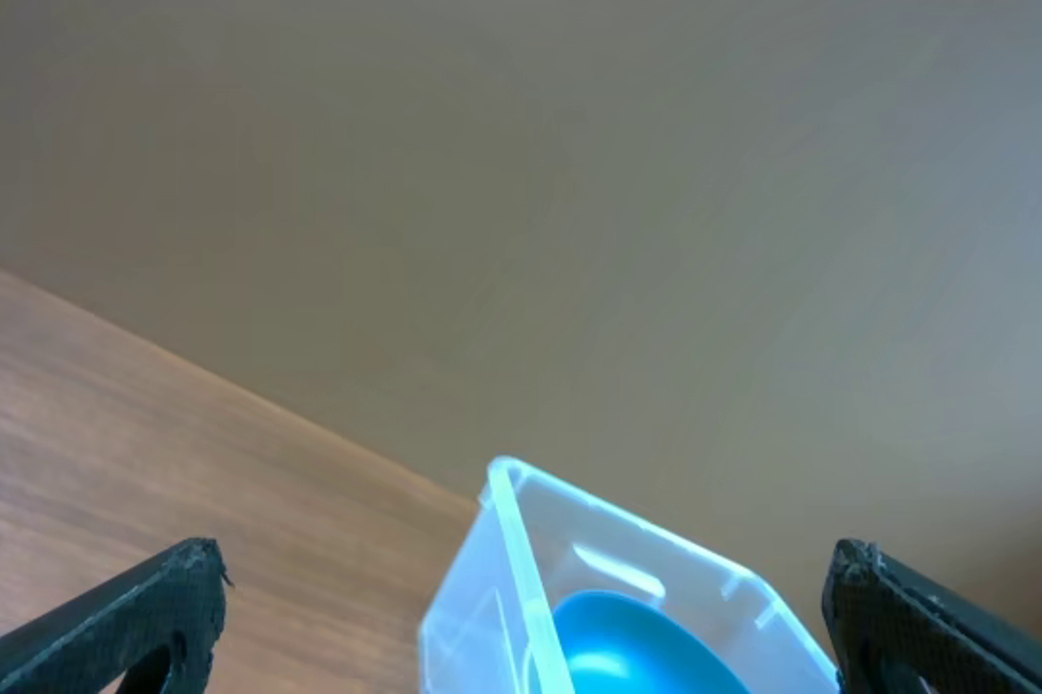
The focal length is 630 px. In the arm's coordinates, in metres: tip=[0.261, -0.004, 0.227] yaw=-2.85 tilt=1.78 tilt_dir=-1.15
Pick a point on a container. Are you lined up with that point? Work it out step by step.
Container: pixel (554, 546)
Going straight down, the gripper lands: below the image
Offset right in the image ≈ 0.118 m
Offset up in the image ≈ 0.334 m
Image right, in the arm's axes = (cos(yaw), sin(yaw)) = (cos(-2.85), sin(-2.85)) = (-0.958, -0.287)
Image up, in the arm's axes = (-sin(yaw), cos(yaw)) = (0.287, -0.958)
Move = offset right × image right + offset up × image up = 0.118 × (-0.958, -0.287) + 0.334 × (0.287, -0.958) = (-0.017, -0.354) m
Goal = tip + move = (0.261, -0.004) + (-0.017, -0.354) = (0.244, -0.358) m
Distance to move = √((-0.017)² + (-0.354)²) = 0.354 m
Lined up (within 0.02 m)? 0.354 ≥ 0.02, so no
